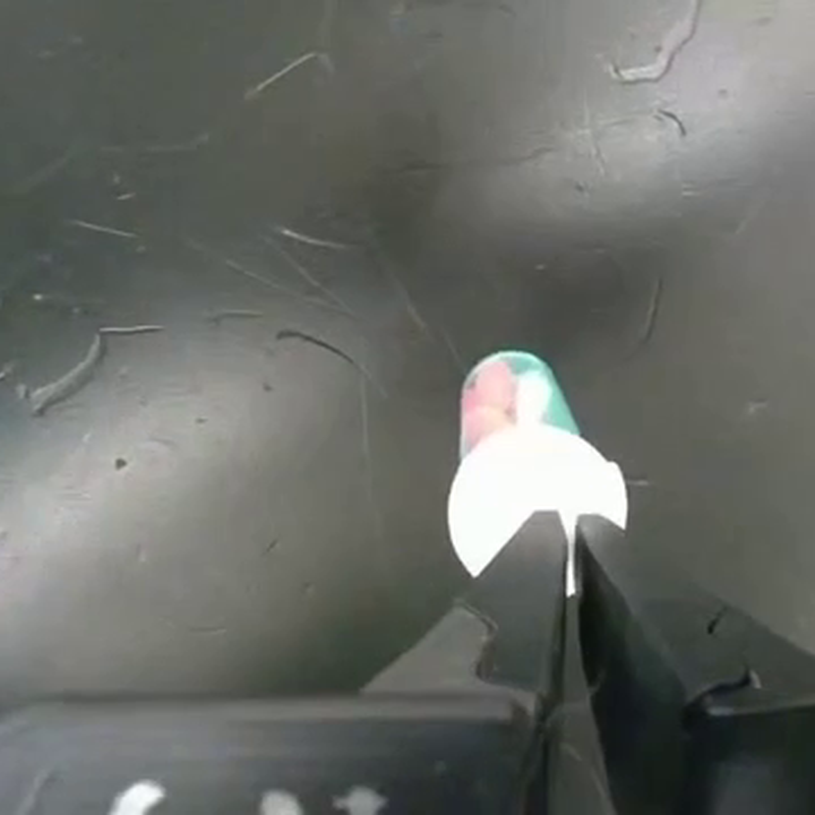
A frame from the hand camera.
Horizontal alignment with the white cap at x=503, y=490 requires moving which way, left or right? left
